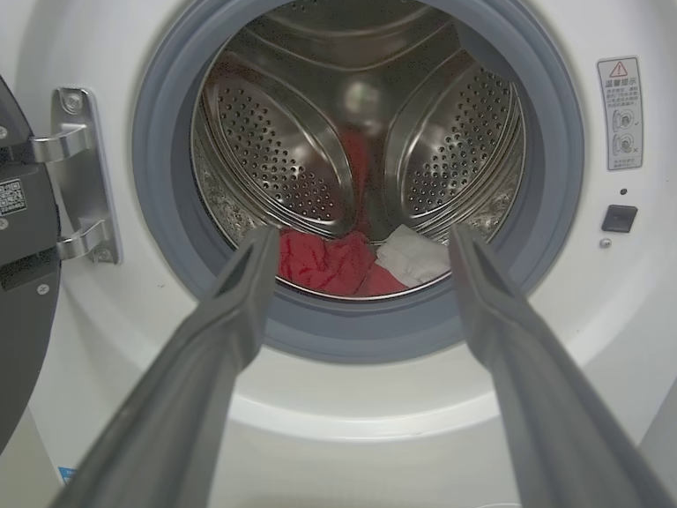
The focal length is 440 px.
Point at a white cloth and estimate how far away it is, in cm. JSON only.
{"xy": [411, 256], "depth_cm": 59.0}
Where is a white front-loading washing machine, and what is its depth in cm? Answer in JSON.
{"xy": [634, 24], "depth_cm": 28.0}
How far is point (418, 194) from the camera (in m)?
0.78
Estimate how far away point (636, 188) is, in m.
0.33
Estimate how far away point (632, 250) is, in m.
0.35
